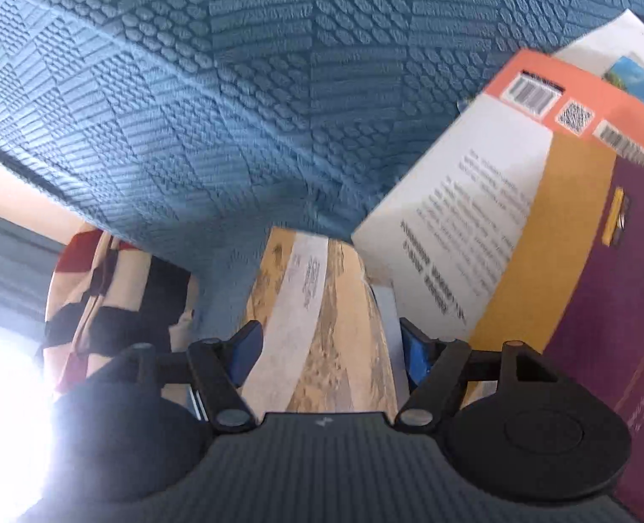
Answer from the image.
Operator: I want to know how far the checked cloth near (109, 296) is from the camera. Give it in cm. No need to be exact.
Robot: 44 cm
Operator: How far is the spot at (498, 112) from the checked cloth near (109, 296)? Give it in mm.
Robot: 577 mm
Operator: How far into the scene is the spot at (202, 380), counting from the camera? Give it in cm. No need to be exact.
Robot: 7 cm
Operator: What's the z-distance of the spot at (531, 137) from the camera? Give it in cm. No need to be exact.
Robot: 14 cm
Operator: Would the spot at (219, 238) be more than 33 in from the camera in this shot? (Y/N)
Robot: N
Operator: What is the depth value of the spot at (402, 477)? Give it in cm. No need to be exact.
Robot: 4 cm
